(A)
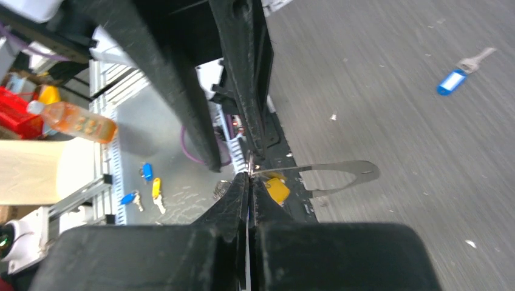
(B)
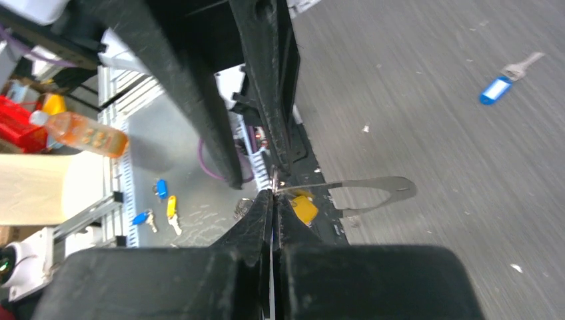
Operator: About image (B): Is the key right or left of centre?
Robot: right
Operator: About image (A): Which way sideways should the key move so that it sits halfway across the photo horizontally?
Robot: left
